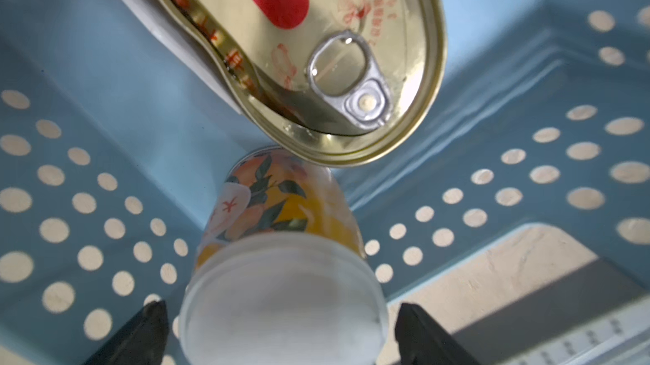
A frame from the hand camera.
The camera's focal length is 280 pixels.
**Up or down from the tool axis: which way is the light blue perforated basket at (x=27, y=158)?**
up

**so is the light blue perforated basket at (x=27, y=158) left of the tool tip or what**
Yes

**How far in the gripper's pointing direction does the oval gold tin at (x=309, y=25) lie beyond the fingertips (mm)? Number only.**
25

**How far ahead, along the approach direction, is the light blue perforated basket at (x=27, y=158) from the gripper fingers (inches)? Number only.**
0.9

